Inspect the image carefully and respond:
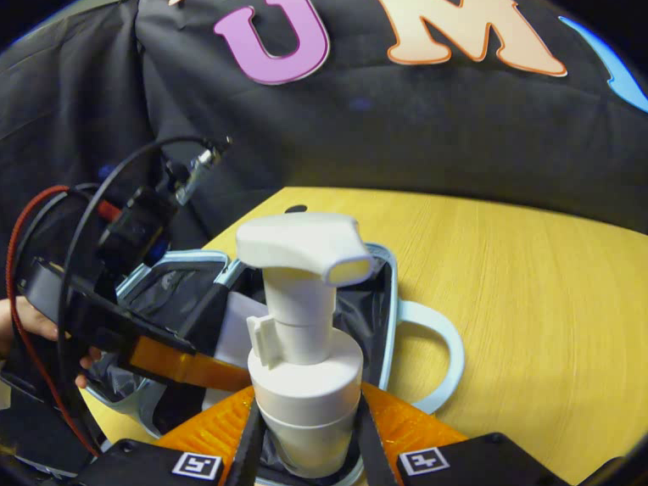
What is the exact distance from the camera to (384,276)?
13.49 inches

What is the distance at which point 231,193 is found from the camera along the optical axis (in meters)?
0.86

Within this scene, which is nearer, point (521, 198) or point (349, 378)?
point (349, 378)

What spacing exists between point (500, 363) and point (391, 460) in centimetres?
26.2

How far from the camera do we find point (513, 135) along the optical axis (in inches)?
15.87

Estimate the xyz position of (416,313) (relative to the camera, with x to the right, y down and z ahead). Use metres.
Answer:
(0.104, 0.087, 0.279)

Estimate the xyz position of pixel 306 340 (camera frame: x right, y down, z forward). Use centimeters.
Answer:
(-0.6, 3.8, 8.8)

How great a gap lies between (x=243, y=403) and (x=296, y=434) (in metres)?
0.03

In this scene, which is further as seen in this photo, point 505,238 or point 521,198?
point 521,198

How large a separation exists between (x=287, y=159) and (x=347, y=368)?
2.217 feet

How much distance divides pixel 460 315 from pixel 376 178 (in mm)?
424

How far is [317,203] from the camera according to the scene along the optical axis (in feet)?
2.20

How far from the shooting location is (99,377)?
240mm

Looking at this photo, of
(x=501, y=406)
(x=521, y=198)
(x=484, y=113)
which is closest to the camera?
(x=501, y=406)

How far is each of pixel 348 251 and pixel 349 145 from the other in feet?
1.92

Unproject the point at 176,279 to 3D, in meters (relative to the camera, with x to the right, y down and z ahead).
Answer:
(-0.267, 0.070, 0.435)

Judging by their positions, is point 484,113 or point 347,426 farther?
point 484,113

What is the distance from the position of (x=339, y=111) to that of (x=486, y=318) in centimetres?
53.2

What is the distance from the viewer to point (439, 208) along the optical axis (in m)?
0.56

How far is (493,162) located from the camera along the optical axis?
1.525ft

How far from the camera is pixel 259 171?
0.75m

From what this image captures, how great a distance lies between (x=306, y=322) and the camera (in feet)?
0.28

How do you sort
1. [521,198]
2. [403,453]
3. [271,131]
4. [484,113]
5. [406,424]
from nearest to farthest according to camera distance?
1. [403,453]
2. [406,424]
3. [484,113]
4. [521,198]
5. [271,131]
